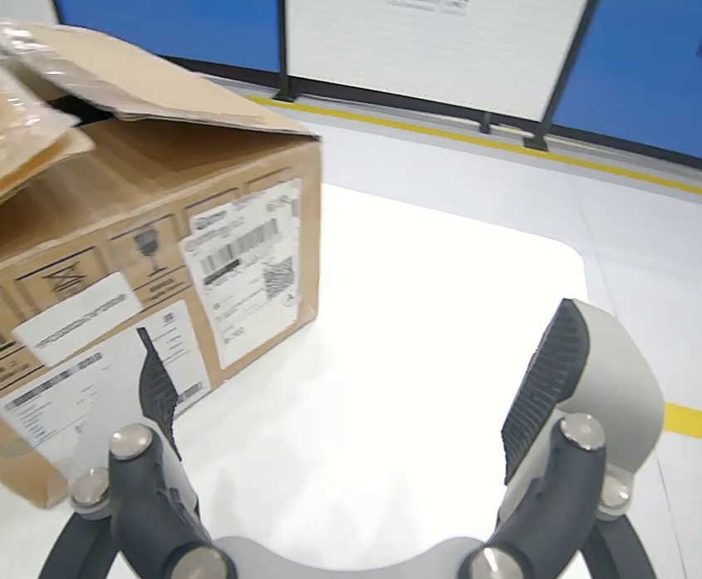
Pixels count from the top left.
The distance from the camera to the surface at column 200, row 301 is 24 cm.
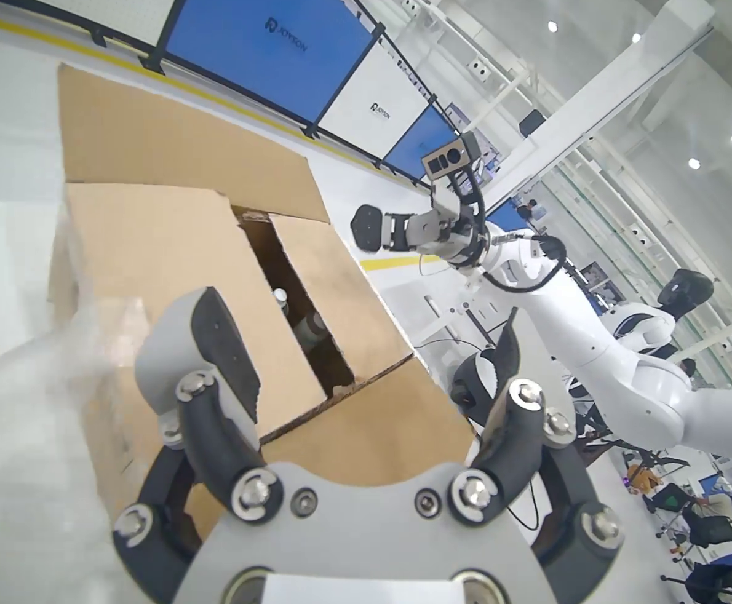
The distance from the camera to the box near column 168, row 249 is 23 cm.
